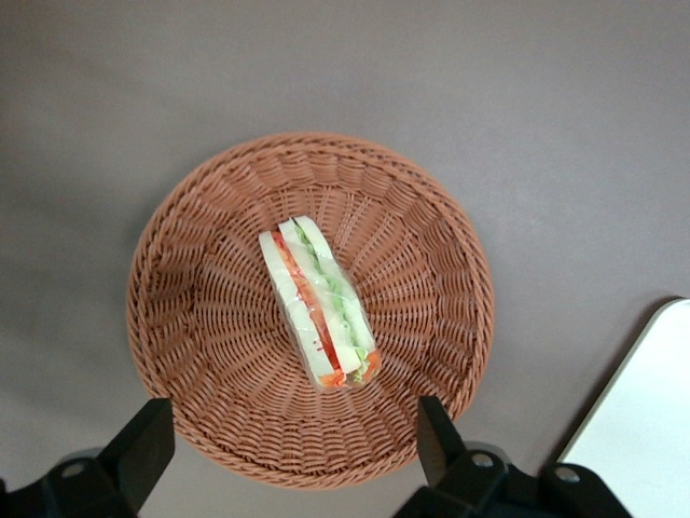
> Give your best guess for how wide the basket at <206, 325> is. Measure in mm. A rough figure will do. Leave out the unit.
289
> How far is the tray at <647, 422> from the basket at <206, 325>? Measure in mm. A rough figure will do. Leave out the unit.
432
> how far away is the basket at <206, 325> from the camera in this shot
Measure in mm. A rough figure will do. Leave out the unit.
373
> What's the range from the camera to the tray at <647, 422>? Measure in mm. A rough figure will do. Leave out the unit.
406
